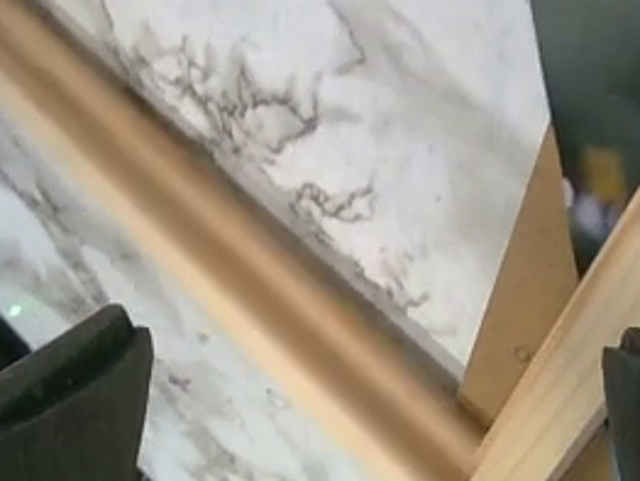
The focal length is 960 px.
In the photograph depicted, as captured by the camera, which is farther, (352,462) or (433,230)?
(352,462)

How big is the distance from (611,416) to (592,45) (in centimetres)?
7.9

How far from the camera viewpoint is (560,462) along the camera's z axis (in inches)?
8.24

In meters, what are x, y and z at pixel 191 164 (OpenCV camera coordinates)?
(-0.039, -0.024, 0.302)

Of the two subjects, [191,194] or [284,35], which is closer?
[284,35]

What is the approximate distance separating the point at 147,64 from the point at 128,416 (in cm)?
17.4

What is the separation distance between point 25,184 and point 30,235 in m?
0.026

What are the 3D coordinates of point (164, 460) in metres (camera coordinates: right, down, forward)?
(-0.063, 0.091, 0.406)

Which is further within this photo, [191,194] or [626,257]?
[191,194]

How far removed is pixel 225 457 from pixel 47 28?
0.550ft

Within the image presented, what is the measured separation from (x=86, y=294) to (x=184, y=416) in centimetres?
6.5

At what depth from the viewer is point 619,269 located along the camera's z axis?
180mm

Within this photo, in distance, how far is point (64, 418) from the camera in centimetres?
12.3

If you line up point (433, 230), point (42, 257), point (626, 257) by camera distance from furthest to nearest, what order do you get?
point (42, 257), point (433, 230), point (626, 257)

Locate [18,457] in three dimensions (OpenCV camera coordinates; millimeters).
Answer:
(-33, 24, 108)

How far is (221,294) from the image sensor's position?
0.279 meters

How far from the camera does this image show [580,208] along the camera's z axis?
20.0 centimetres

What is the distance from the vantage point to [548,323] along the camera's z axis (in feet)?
0.723

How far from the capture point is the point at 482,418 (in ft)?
0.821

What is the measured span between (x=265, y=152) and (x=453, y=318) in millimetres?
74

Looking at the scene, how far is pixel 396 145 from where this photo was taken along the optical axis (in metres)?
0.239

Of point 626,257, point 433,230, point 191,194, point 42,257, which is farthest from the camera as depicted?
point 42,257

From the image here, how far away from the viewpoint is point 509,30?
20.1 cm
